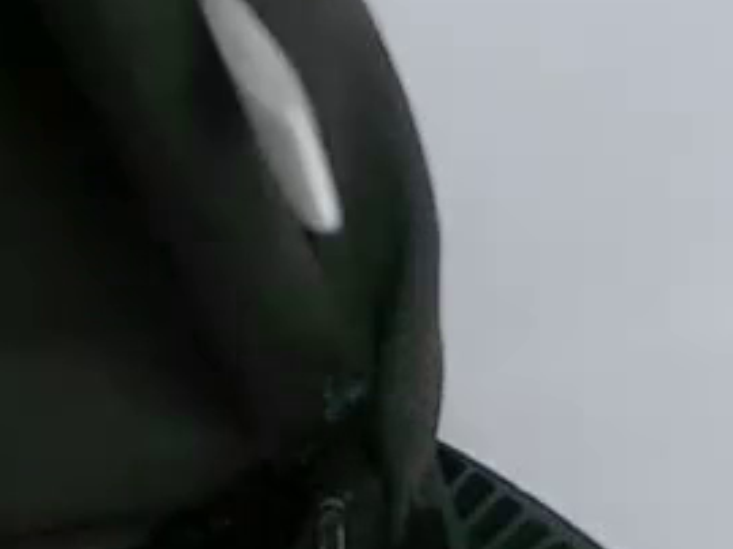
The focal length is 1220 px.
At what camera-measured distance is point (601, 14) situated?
52.3 centimetres

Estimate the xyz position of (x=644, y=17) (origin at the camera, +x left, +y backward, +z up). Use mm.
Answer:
(-120, -518, 111)

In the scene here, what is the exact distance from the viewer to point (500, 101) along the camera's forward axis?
1.817 ft

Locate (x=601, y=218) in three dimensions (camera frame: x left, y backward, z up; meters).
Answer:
(-0.110, -0.568, 0.026)

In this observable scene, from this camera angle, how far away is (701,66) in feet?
1.710

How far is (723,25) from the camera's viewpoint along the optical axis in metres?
0.510

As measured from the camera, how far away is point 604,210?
565 mm

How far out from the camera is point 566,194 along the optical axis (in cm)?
56.6

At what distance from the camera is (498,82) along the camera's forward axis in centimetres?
55.0

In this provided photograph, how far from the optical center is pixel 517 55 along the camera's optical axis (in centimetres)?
54.1

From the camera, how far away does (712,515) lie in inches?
24.20
